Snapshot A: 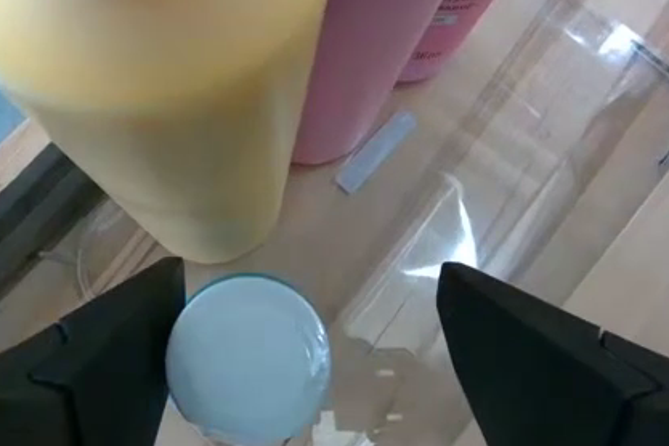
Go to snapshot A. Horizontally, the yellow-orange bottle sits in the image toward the left.
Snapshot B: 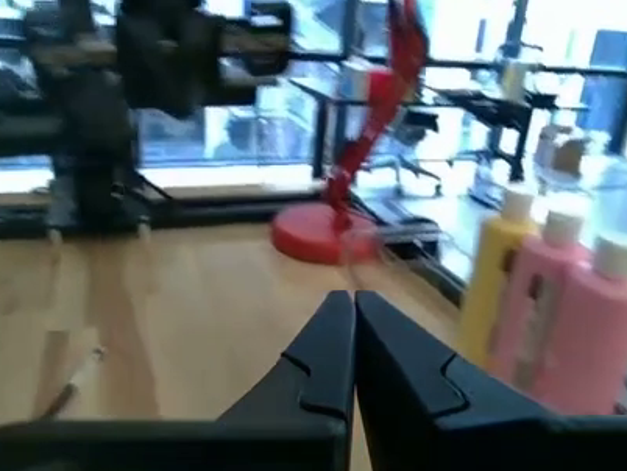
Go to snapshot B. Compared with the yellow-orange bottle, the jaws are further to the left in the image.
